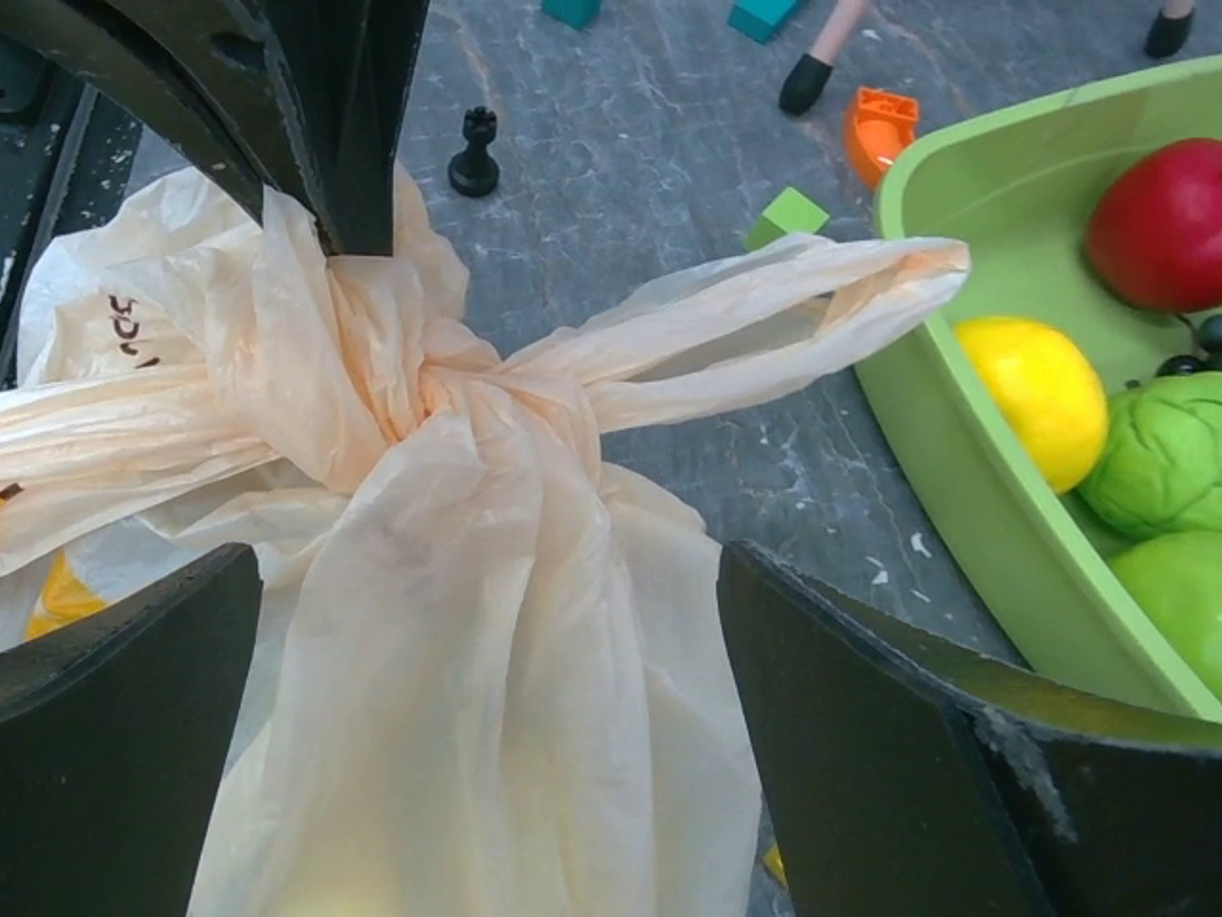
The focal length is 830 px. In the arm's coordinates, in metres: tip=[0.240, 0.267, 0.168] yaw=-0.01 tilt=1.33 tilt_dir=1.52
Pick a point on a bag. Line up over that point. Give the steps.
Bag: pixel (491, 631)
Where the gripper would land: (473, 588)
Offset right in the picture ≈ 0.005 m
Offset up in the picture ≈ -0.008 m
Picture right, in the arm's axes = (cos(yaw), sin(yaw)) = (cos(-0.01), sin(-0.01)) = (1.000, -0.010)
Picture up, in the arm's axes = (-sin(yaw), cos(yaw)) = (0.010, 1.000)
Move = offset right · picture right + offset up · picture up = 0.005 · (1.000, -0.010) + (-0.008) · (0.010, 1.000) = (0.005, -0.008) m
Goal = tip + move = (0.240, 0.267) + (0.005, -0.008) = (0.245, 0.259) m
Distance to move = √(0.005² + (-0.008)²) = 0.009 m
Lined up before the move (within 0.02 m)? 0.009 < 0.02, so yes
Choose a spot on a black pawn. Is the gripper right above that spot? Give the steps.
Black pawn: pixel (474, 153)
Where the gripper would land: (473, 588)
Offset right in the picture ≈ 0.015 m
Offset up in the picture ≈ 0.239 m
Picture right, in the arm's axes = (cos(yaw), sin(yaw)) = (cos(-0.01), sin(-0.01)) = (1.000, -0.010)
Picture up, in the arm's axes = (-sin(yaw), cos(yaw)) = (0.010, 1.000)
Move = offset right · picture right + offset up · picture up = 0.015 · (1.000, -0.010) + 0.239 · (0.010, 1.000) = (0.017, 0.239) m
Goal = tip + move = (0.240, 0.267) + (0.017, 0.239) = (0.257, 0.506) m
Distance to move = √(0.017² + 0.239²) = 0.240 m
Lined up (within 0.02 m)? 0.240 ≥ 0.02, so no
